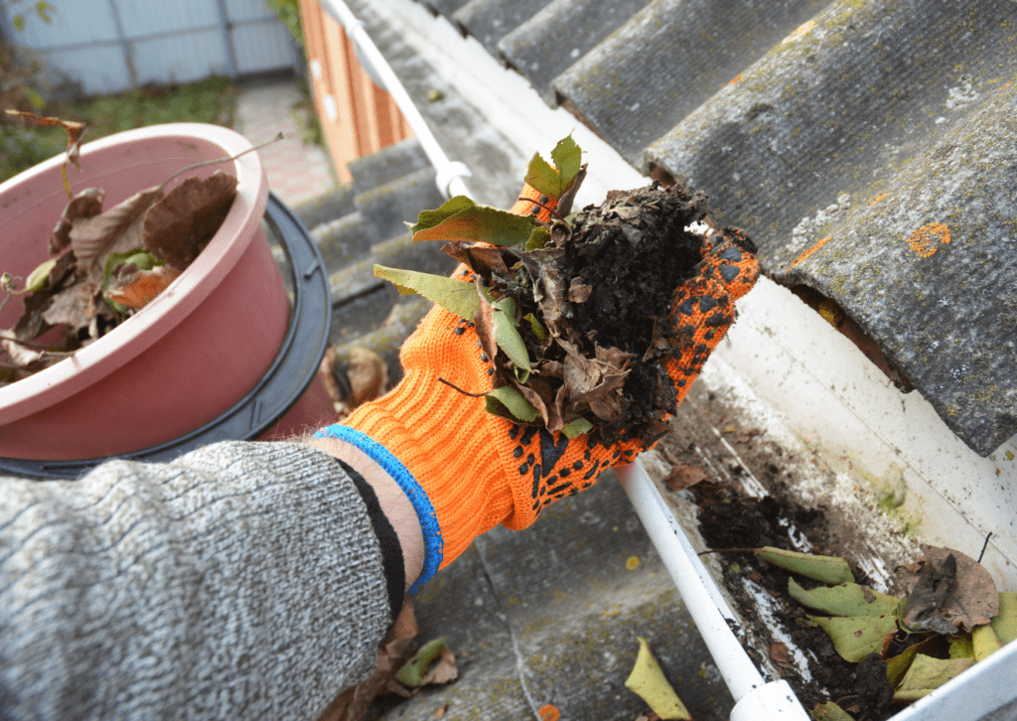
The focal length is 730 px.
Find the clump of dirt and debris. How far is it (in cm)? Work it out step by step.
Pixel: (577, 300)
Edge pixels: (449, 203), (677, 388)
Apparent size = √((677 − 449)² + (388 − 203)²) = 294 px
Physical size ≈ 13.7 cm
Depth = focal length × physical size ÷ apparent size = 730 × 13.7 ÷ 294 = 34.0 cm
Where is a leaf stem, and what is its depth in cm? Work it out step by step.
Pixel: (220, 160)
Edge pixels: (159, 186), (282, 136)
Apparent size = √((282 − 159)² + (186 − 136)²) = 133 px
Physical size ≈ 8.0 cm
Depth = focal length × physical size ÷ apparent size = 730 × 8.0 ÷ 133 = 43.9 cm
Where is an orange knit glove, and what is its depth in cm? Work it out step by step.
Pixel: (503, 452)
Edge pixels: (395, 479), (756, 274)
Apparent size = √((756 − 395)² + (479 − 274)²) = 415 px
Physical size ≈ 20.6 cm
Depth = focal length × physical size ÷ apparent size = 730 × 20.6 ÷ 415 = 36.2 cm
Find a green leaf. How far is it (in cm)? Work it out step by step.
Pixel: (480, 226)
Edge pixels: (411, 228), (537, 224)
Apparent size = √((537 − 411)² + (228 − 224)²) = 126 px
Physical size ≈ 6.2 cm
Depth = focal length × physical size ÷ apparent size = 730 × 6.2 ÷ 126 = 35.9 cm
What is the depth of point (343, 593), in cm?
29.2
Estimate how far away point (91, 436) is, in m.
0.413
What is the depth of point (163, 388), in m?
0.419
